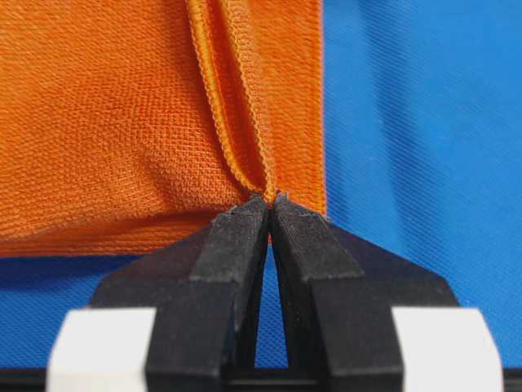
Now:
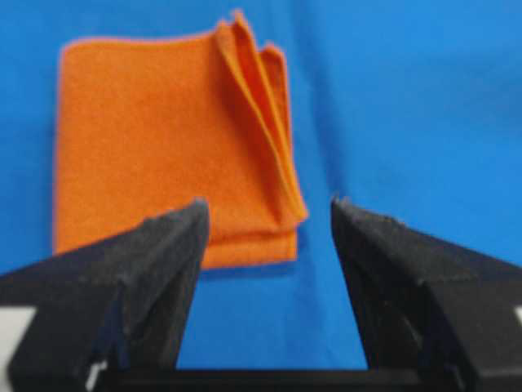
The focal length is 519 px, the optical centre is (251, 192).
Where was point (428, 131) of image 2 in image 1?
out of view
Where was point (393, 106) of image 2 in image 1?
out of view
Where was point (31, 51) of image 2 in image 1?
out of view
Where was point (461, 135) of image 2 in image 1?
out of view
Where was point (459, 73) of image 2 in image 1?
out of view
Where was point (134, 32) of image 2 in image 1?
out of view
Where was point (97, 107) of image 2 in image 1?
out of view
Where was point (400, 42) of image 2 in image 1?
out of view
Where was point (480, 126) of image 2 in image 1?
out of view
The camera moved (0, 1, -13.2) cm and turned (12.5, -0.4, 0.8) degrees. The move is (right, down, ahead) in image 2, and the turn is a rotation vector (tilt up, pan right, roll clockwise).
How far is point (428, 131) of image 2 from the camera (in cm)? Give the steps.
In image 1: out of view, so can't triangulate
Estimated depth ≈ 33.1 cm
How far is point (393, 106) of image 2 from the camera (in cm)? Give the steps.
In image 1: out of view, so can't triangulate
Estimated depth ≈ 33.8 cm
